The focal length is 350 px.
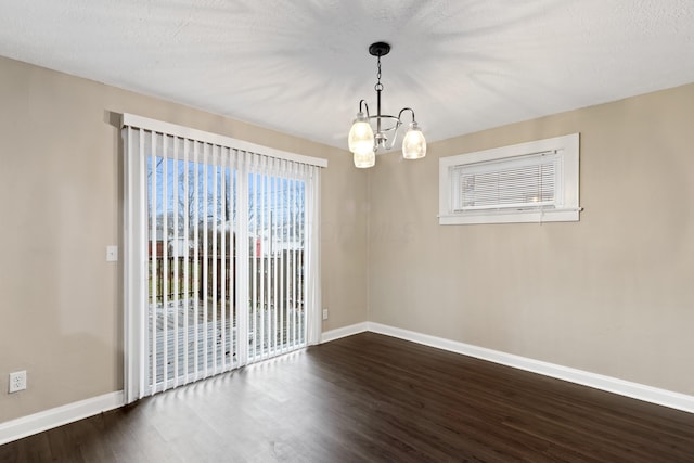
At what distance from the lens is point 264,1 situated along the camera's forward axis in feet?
5.75

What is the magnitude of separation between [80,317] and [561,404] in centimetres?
374

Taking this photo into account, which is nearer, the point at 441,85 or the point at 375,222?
the point at 441,85

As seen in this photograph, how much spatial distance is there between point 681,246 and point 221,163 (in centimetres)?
396

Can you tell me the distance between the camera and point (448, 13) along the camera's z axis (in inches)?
72.8

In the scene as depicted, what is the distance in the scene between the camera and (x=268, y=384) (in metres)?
3.10

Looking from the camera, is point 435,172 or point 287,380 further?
point 435,172

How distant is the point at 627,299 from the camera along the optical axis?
2947 mm

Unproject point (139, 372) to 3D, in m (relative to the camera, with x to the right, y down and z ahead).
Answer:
(-1.68, 1.14, 2.80)

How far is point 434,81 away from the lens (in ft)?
8.74

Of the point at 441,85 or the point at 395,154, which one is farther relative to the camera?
the point at 395,154

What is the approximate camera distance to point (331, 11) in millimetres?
1829

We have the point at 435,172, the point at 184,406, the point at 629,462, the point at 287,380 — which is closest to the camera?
the point at 629,462

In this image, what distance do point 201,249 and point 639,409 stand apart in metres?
3.83

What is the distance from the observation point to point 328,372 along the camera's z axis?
11.1ft

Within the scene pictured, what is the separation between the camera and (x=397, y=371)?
3.42 m

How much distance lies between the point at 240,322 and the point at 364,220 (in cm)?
223

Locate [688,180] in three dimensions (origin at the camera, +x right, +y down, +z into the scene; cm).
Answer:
(263, -39, 268)

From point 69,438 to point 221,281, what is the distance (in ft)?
4.96

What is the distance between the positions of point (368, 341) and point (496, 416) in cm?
203

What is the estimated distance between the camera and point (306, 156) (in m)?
4.13

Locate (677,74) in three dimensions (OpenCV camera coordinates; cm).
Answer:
(240, -114, 253)

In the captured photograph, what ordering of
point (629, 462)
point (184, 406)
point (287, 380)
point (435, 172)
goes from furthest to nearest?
point (435, 172) > point (287, 380) > point (184, 406) > point (629, 462)
